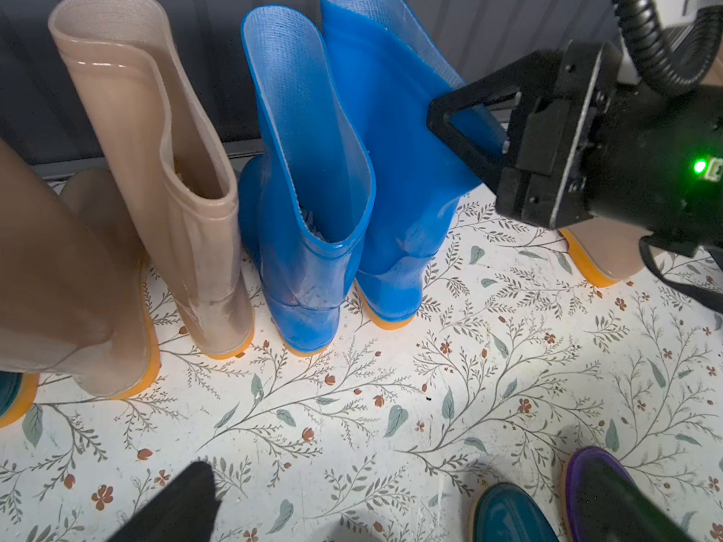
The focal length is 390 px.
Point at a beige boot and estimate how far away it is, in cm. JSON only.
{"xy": [111, 30], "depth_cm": 21.7}
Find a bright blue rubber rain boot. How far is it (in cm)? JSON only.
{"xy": [290, 222], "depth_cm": 20.1}
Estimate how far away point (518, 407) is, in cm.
44.0
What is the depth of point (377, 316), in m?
0.43
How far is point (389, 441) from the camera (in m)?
0.40
